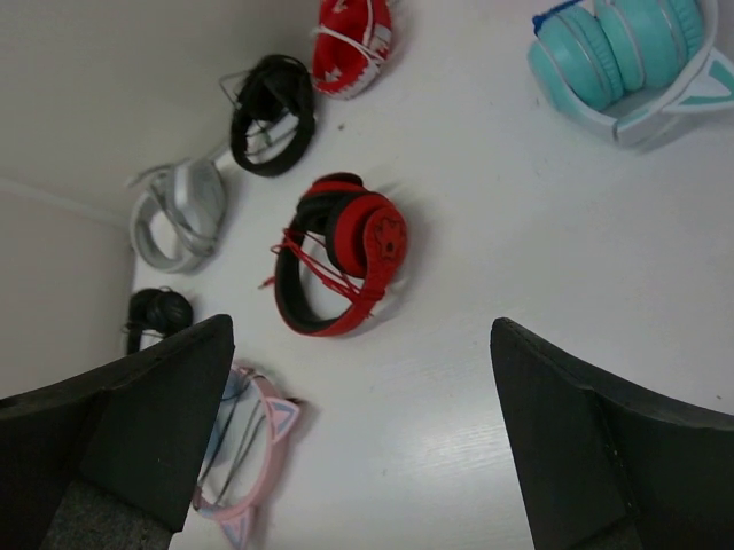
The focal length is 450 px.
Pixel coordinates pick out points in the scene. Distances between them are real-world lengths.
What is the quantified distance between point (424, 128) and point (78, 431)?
49.6 centimetres

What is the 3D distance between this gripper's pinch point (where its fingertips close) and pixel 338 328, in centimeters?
32.3

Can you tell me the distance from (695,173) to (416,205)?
9.92 inches

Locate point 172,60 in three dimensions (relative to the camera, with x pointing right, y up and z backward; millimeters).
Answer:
(-317, 328, -691)

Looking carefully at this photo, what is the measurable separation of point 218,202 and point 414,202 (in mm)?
380

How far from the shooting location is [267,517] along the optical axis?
1.627ft

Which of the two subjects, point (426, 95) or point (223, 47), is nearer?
point (426, 95)

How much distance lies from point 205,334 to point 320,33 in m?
0.56

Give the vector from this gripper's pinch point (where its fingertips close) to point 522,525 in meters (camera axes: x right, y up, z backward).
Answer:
(0.115, -0.172, -0.187)

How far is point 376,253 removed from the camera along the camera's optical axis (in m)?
0.43

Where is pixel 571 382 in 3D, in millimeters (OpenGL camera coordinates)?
(39, -22, -90)

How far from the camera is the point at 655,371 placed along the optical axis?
0.31 meters

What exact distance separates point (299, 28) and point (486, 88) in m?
0.35

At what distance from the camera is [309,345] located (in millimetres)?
534

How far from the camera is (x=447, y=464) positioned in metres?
0.39

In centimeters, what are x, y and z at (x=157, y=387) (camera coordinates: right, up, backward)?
(-4.9, -2.6, -9.9)

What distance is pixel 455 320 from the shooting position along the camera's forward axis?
0.42 meters

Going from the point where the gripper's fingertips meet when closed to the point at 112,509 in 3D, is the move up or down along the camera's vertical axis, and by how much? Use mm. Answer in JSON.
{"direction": "down", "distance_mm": 25}

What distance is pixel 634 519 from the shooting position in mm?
68

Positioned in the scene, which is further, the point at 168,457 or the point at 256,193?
the point at 256,193

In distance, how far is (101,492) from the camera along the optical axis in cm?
8.0

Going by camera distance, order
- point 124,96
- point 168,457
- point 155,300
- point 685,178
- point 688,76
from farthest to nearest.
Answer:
1. point 124,96
2. point 155,300
3. point 685,178
4. point 688,76
5. point 168,457

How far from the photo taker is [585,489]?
0.08 meters

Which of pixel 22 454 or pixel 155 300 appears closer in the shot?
pixel 22 454

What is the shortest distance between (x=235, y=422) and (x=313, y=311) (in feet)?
0.60

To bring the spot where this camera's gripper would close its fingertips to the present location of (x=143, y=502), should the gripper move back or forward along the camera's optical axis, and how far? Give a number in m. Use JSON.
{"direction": "back", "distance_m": 0.055}

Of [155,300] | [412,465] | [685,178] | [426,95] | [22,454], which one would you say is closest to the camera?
[22,454]
